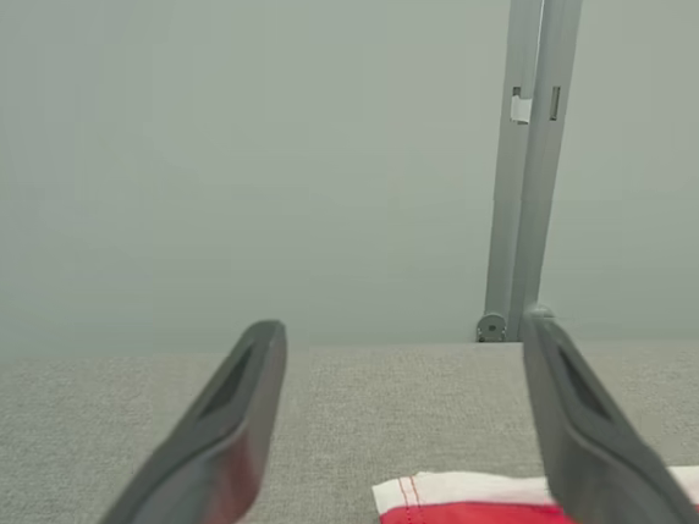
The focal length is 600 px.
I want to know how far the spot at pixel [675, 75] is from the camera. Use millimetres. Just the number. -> 616
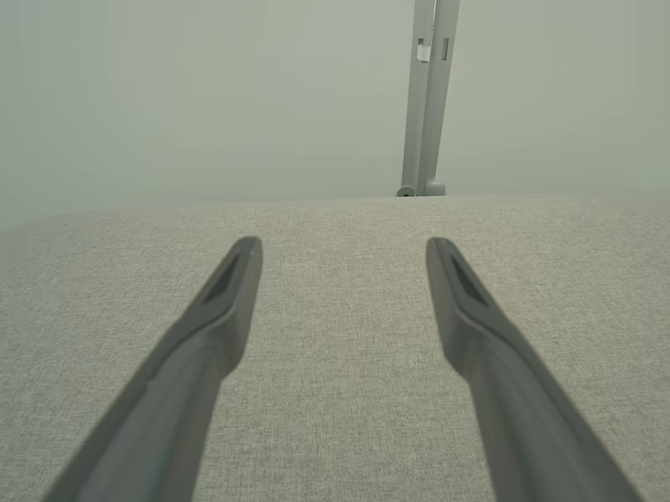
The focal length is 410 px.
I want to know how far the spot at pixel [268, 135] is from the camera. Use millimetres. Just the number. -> 722
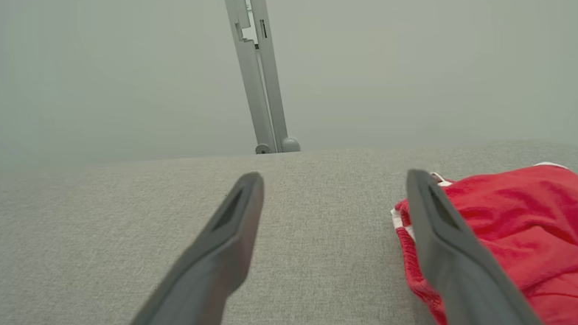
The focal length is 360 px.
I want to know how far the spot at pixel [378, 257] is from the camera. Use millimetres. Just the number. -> 296
